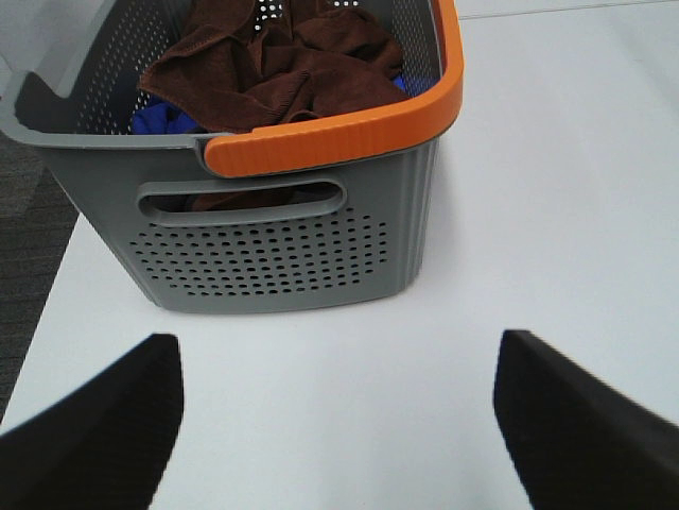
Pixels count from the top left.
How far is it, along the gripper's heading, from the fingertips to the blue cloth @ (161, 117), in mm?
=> 366 mm
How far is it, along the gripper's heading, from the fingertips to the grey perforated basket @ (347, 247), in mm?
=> 225 mm
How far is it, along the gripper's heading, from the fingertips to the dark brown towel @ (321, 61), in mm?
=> 402 mm
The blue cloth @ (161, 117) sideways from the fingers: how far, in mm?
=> Left by 148 mm
